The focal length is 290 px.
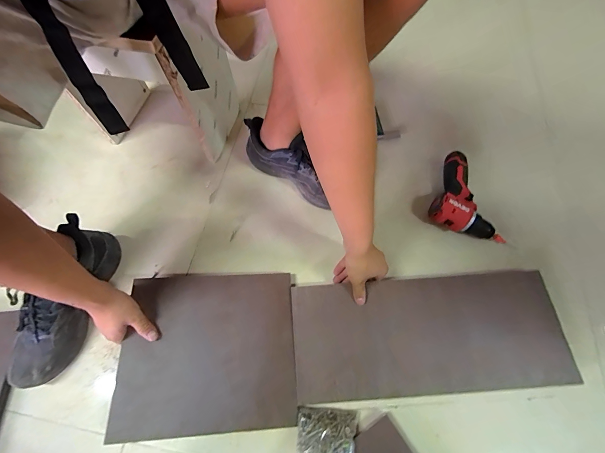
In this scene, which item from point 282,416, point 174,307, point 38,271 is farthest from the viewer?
point 174,307

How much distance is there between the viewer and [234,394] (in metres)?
0.50

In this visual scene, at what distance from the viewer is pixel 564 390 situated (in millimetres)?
502

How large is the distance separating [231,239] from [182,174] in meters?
0.23

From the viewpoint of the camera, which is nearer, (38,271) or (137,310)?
(38,271)

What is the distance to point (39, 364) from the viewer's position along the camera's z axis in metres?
0.50

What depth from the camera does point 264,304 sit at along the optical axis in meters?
0.56

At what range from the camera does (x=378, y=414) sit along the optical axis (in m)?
0.50

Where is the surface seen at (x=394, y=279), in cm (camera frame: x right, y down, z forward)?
(18.3, 10.6, 57.8)

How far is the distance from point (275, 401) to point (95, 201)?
615mm

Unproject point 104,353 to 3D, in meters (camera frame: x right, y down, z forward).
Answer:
(-0.375, 0.239, 0.548)

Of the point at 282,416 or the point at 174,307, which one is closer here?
the point at 282,416

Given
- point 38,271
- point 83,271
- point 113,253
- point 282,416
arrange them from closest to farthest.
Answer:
point 38,271, point 83,271, point 282,416, point 113,253

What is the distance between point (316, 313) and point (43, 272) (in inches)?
16.22

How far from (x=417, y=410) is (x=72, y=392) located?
24.11 inches

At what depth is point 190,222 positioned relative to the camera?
0.67 meters

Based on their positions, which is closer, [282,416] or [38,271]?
[38,271]

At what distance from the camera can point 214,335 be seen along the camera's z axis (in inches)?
21.14

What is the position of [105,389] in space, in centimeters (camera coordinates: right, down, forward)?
(-35.8, 29.6, 52.6)

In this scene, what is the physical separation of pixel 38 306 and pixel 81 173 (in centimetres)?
39.9

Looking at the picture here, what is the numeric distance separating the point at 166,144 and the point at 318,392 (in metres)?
0.69

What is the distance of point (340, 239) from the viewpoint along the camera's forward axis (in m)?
0.63

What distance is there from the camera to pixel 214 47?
0.62m
